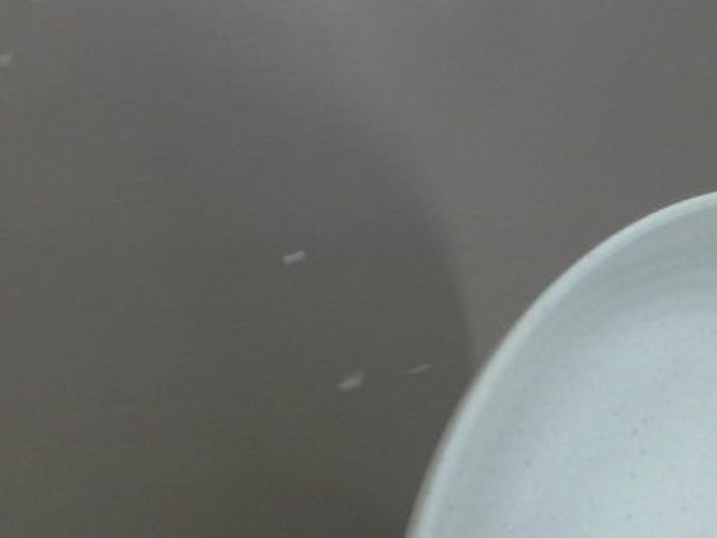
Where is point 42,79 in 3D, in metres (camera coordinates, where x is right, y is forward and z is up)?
(-0.100, 0.251, 0.060)

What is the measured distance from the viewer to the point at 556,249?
33.3 centimetres

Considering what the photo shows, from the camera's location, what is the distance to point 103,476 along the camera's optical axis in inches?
9.68

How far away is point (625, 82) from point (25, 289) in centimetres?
26.5

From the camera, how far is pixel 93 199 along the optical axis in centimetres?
25.4

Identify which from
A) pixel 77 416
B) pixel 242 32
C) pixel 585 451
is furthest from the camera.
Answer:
pixel 242 32

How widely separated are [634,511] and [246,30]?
198mm

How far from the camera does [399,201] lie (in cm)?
30.3

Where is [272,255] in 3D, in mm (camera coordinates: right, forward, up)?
(-30, 278, 5)

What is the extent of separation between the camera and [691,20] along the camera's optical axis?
1.264 ft

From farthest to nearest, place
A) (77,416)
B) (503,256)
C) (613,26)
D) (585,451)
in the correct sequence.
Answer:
(613,26) > (503,256) > (77,416) > (585,451)

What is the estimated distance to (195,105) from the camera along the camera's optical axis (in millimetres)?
273

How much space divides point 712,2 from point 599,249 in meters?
0.273

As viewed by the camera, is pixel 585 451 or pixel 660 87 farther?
pixel 660 87

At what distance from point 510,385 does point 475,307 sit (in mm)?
138

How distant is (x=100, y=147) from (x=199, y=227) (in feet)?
0.133

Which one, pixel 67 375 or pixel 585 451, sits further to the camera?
pixel 67 375

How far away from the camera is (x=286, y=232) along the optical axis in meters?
0.282

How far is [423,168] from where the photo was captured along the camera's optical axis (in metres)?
0.310

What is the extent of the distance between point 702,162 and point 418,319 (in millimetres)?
169

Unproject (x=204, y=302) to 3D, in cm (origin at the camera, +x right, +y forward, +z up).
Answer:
(-5.1, 26.6, -1.1)

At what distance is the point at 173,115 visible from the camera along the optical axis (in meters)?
0.269

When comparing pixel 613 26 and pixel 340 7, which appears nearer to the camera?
pixel 340 7
